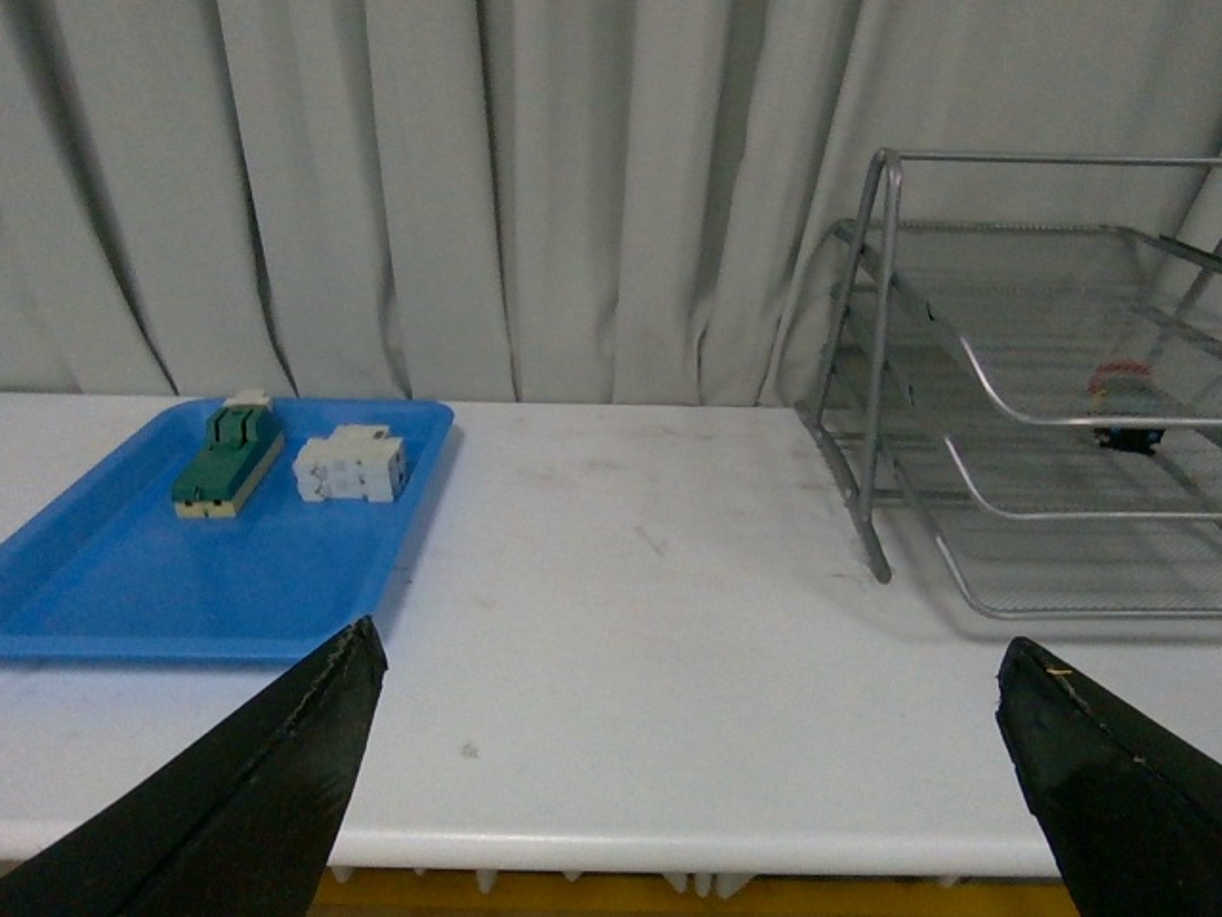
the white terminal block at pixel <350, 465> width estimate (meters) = 0.084
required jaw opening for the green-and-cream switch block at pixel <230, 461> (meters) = 0.053
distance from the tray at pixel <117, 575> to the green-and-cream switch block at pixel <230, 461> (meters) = 0.117
